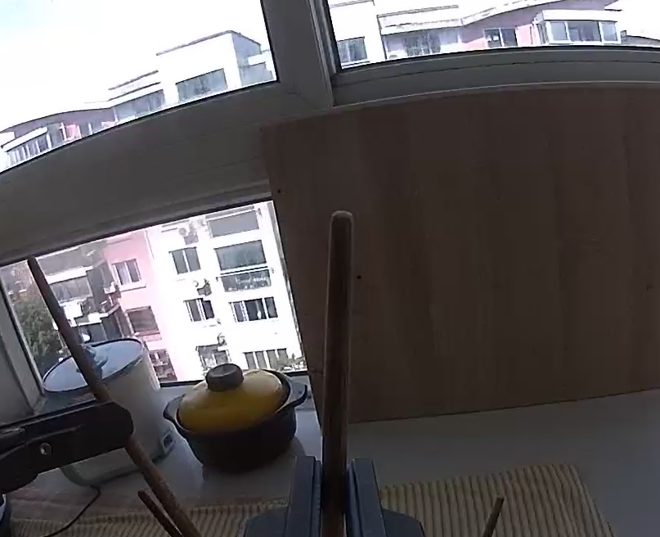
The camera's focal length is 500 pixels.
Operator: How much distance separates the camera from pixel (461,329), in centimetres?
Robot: 62.4 cm.
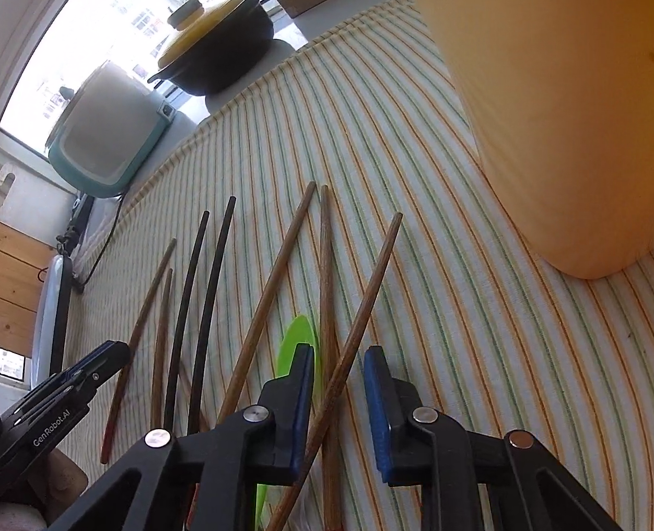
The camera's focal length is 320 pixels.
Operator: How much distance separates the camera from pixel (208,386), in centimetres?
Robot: 17.3 cm.
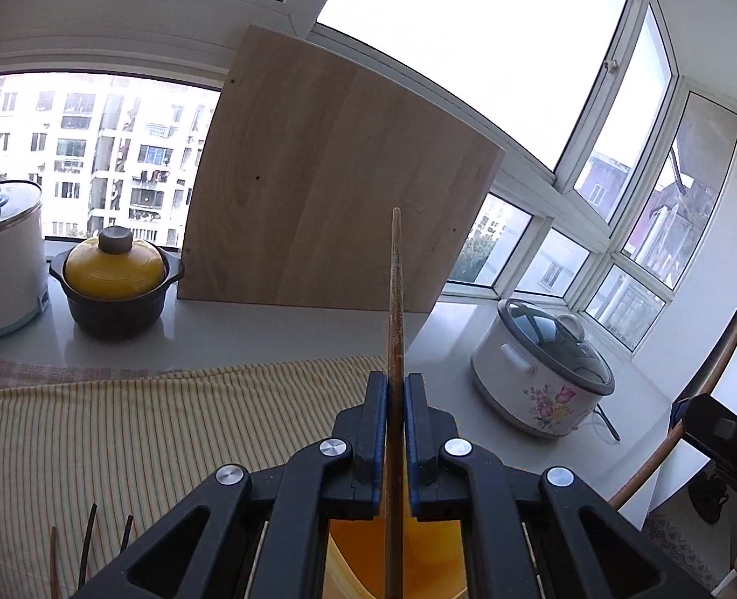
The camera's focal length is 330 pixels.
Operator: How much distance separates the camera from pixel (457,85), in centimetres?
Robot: 58.9 cm.
